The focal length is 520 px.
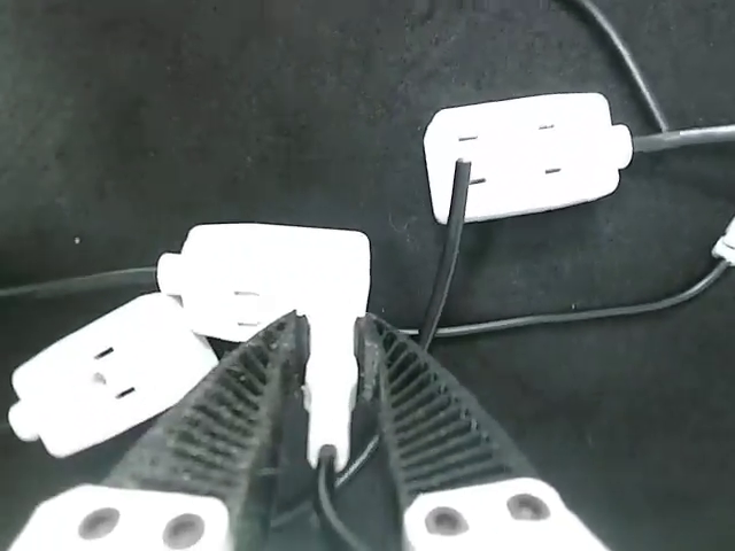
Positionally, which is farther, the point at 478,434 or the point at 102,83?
the point at 102,83

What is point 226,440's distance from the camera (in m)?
0.090

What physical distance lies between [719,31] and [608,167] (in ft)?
0.169

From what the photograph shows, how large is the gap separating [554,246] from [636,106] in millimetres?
47

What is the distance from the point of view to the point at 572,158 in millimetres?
147

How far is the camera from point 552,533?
2.88 inches

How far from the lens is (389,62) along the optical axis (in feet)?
0.519

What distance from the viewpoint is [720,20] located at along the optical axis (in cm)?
14.9

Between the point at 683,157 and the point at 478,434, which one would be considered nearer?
the point at 478,434

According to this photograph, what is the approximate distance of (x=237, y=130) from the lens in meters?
0.160

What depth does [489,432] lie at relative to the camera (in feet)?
0.300

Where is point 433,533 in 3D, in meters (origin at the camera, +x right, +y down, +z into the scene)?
(0.010, 0.038, 0.074)

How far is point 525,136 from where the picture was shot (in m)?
0.147

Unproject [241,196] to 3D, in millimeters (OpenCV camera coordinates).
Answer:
(-37, -22, 161)

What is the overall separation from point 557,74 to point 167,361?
0.144 meters

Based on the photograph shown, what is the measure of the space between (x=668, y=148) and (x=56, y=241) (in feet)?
0.616

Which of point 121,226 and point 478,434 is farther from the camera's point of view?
point 121,226
